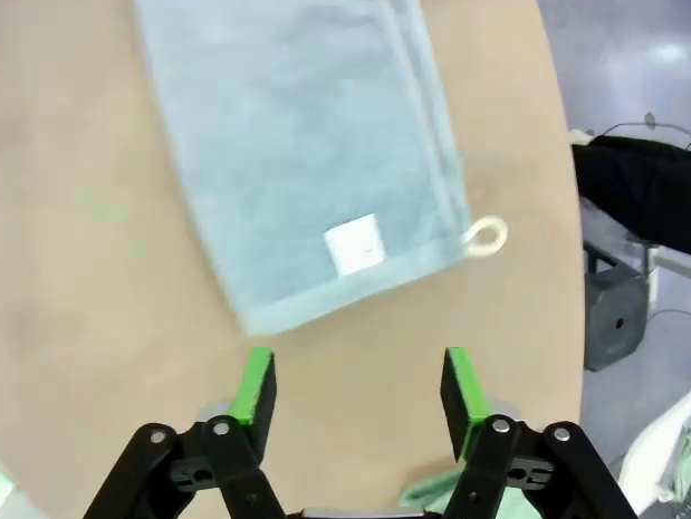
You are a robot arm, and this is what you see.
A string stretched from the towel at <298, 145> to point <585, 114> would measure 142.7 centimeters.
A string stretched from point <29, 339> to point <289, 181> would measure 23.8 centimeters.
A string stretched from point <490, 342> to point <394, 257> would measure 11.7 centimeters.
A string stretched from point <382, 458> to point <22, 373> would measure 31.9 centimeters.
Looking through the camera, the towel at <298, 145> is about 24.7 centimeters away.
Point <22, 373> lies at roughly 24.7 centimeters from the camera.
Seen from the camera, point <394, 257> lies at a depth of 27.7 centimeters.
